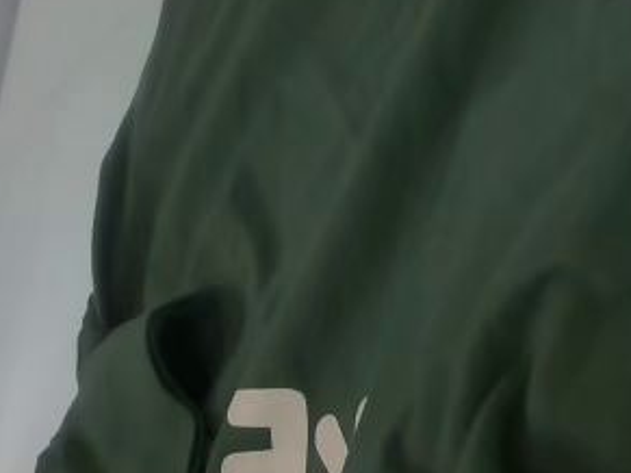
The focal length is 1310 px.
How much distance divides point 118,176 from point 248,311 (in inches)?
7.62

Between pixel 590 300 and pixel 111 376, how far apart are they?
0.871ft

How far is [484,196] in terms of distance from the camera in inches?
13.65

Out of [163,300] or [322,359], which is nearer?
[322,359]

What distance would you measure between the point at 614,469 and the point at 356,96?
8.27 inches

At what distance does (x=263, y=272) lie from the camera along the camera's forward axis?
472 millimetres

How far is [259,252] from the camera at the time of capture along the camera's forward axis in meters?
0.483

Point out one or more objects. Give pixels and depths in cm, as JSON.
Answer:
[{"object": "shirt", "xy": [436, 233], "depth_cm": 36.6}]

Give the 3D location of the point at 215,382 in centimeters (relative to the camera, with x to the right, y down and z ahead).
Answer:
(-3.6, 5.3, 47.5)

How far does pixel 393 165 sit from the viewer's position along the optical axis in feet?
1.301

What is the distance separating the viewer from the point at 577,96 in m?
0.324

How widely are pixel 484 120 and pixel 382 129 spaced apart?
46 millimetres

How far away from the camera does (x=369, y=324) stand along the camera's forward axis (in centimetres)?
38.7

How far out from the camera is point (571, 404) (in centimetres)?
28.4

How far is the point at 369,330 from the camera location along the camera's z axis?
386 millimetres

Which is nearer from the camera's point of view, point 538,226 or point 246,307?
point 538,226

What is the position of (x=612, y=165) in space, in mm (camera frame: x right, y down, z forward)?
(68, -16, 299)

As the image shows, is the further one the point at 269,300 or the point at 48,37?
the point at 48,37
